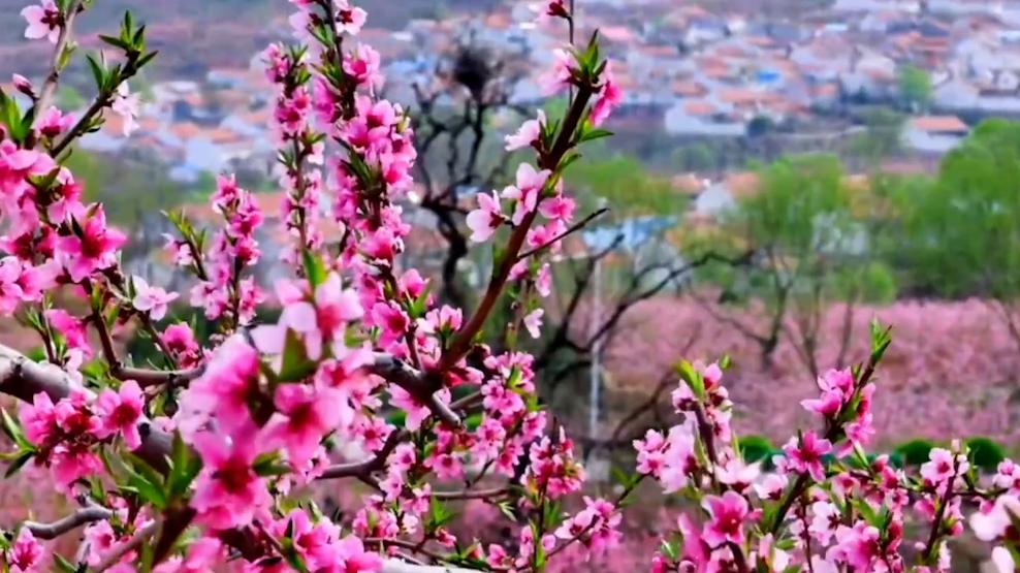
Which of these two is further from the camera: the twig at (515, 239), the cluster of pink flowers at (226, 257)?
the cluster of pink flowers

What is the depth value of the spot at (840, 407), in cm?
133.7 cm

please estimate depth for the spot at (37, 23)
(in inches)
55.6 in

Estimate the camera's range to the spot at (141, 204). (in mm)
2411 mm

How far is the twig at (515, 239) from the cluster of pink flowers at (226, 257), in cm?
52.9 cm

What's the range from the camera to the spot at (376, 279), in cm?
138.1 cm

